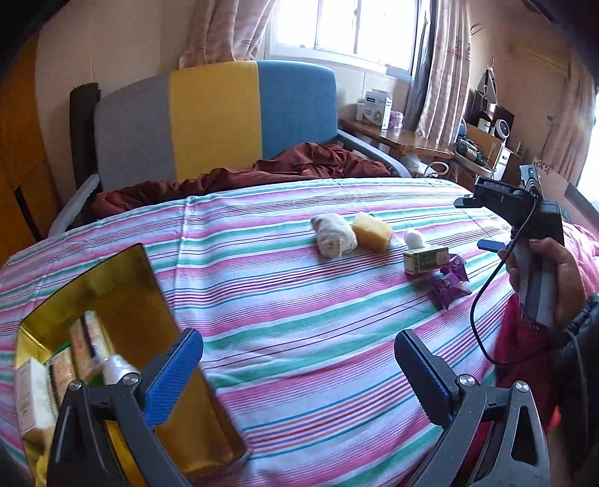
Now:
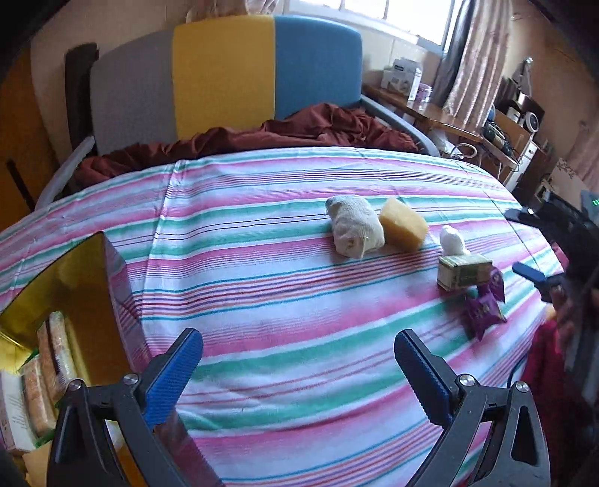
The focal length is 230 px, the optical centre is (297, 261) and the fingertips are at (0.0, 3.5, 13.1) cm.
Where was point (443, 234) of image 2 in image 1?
[406, 235]
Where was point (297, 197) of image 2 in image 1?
[289, 220]
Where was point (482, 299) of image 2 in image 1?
[444, 277]
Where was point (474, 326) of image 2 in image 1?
[441, 300]
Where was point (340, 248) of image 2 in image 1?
[323, 251]
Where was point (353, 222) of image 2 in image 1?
[331, 230]
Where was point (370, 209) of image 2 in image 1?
[343, 221]
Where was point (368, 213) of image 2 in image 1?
[342, 224]
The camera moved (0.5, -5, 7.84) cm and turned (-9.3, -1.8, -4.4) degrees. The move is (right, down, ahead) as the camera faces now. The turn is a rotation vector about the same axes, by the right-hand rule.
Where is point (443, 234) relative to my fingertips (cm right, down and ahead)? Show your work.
In image 1: (406, 235)
Lens distortion: large, but it mostly cancels out here
With the camera's turn undone = (406, 235) rotated by (9.3, 1.8, 4.4) degrees = (422, 205)
Parallax in y = 205 − 234 = -29 px
Pixels from centre = 205 − 261 = -56 px
Depth = (focal length × move down − pixels from centre × move ahead) ÷ parallax = (230 × (-5) − (-56) × 7.84) ÷ (-29) = (-1150 − (-439.04)) ÷ (-29) = -710.96 ÷ (-29) = 24.5 cm
Right of the camera ≈ 18.1 cm
Down from the camera ≈ -3.4 cm
From the fingertips = (right, down, depth) − fingertips = (18.1, -3.4, 24.5) − (0.0, 3.5, 13.1) = (18.1, -6.9, 11.4) cm
Between the fingers? no
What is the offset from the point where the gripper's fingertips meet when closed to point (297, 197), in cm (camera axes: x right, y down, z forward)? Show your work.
In image 1: (289, 220)
Lens distortion: small
With the camera's turn undone = (289, 220) rotated by (9.3, 1.8, 4.4) degrees = (301, 180)
Parallax in y = 180 − 197 = -17 px
Pixels from centre = 180 − 261 = -81 px
Depth = (focal length × move down − pixels from centre × move ahead) ÷ parallax = (230 × (-5) − (-81) × 7.84) ÷ (-17) = (-1150 − (-635.04)) ÷ (-17) = -514.96 ÷ (-17) = 30.3 cm
Right of the camera ≈ 0.0 cm
Down from the camera ≈ -8.6 cm
From the fingertips = (right, down, depth) − fingertips = (0.0, -8.6, 30.3) − (0.0, 3.5, 13.1) = (0.0, -12.1, 17.2) cm
Between the fingers? no
